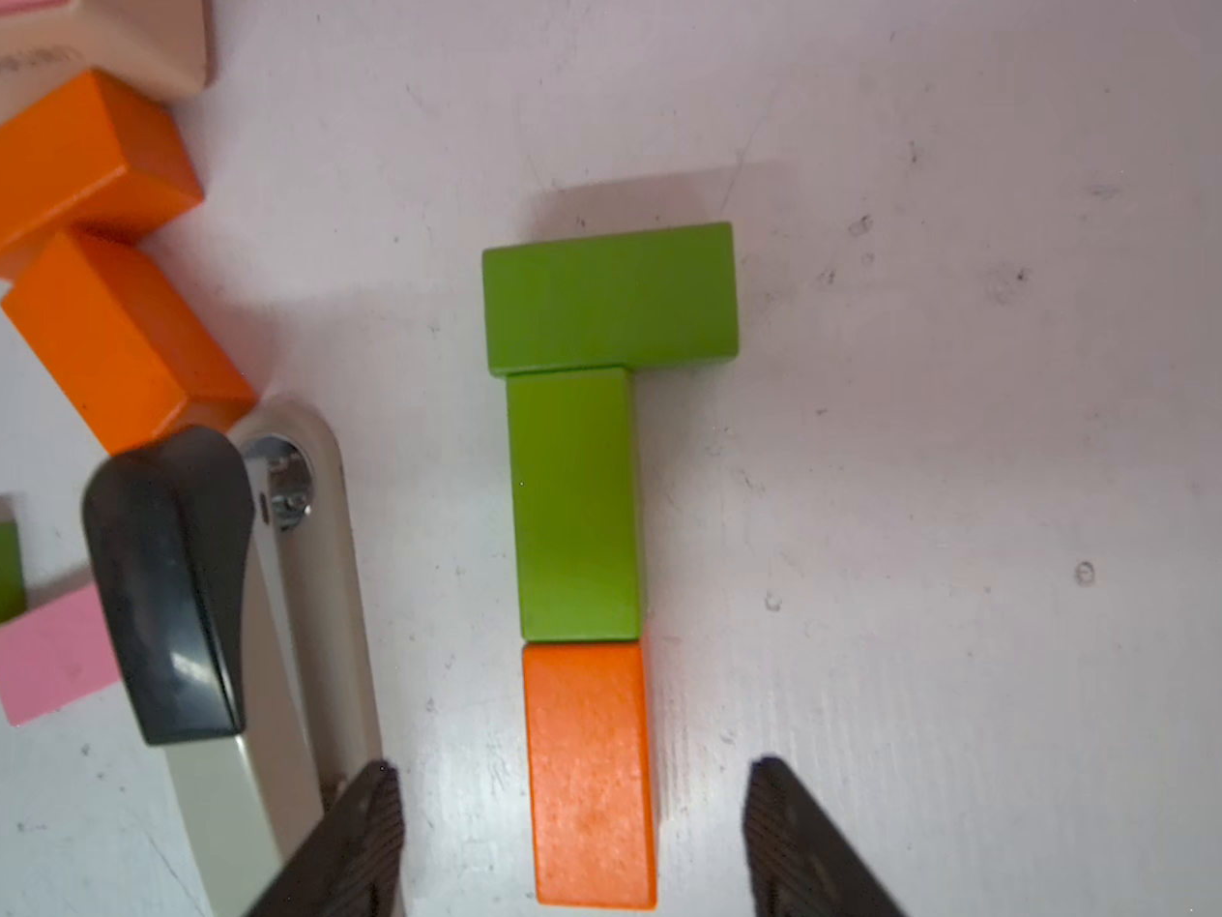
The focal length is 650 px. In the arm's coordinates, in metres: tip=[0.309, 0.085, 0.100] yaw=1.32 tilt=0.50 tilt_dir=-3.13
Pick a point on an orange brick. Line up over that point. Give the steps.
Orange brick: at (591, 777)
Going straight down, the gripper lands at: (623, 658)
Error right in the image ≈ -0.008 m
Error up in the image ≈ -0.027 m
Image right, in the arm's axes = (cos(yaw), sin(yaw)) = (cos(1.32), sin(1.32)) = (0.248, 0.969)
Image up, in the arm's axes = (-sin(yaw), cos(yaw)) = (-0.969, 0.248)
Move = error right × image right + error up × image up = -0.008 × (0.248, 0.969) + (-0.027) × (-0.969, 0.248) = (0.024, -0.014) m
Goal = tip + move = (0.309, 0.085) + (0.024, -0.014) = (0.333, 0.071) m
Distance to move = √(0.024² + (-0.014)²) = 0.028 m
Lined up before the move (within 0.02 m)? 0.028 ≥ 0.02, so no
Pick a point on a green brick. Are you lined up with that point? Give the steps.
Green brick: at (609, 296)
Going straight down, the gripper lands at: (623, 658)
Error right in the image ≈ -0.003 m
Error up in the image ≈ 0.081 m
Image right, in the arm's axes = (cos(yaw), sin(yaw)) = (cos(1.32), sin(1.32)) = (0.248, 0.969)
Image up, in the arm's axes = (-sin(yaw), cos(yaw)) = (-0.969, 0.248)
Move = error right × image right + error up × image up = -0.003 × (0.248, 0.969) + 0.081 × (-0.969, 0.248) = (-0.079, 0.017) m
Goal = tip + move = (0.309, 0.085) + (-0.079, 0.017) = (0.230, 0.102) m
Distance to move = √((-0.079)² + 0.017²) = 0.081 m
Lined up (within 0.02 m)? 0.081 ≥ 0.02, so no
